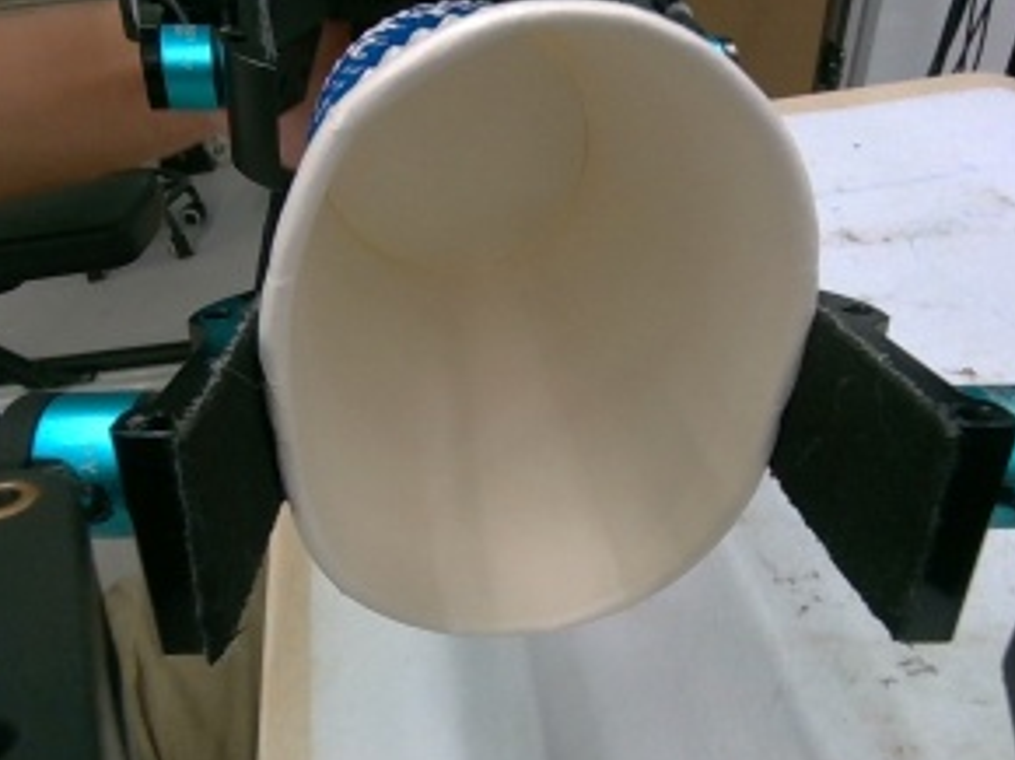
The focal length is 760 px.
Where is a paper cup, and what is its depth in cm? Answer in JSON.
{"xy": [537, 292], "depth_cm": 15.8}
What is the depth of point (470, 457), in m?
0.130
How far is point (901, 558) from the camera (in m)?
0.080
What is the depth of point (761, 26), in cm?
179.8
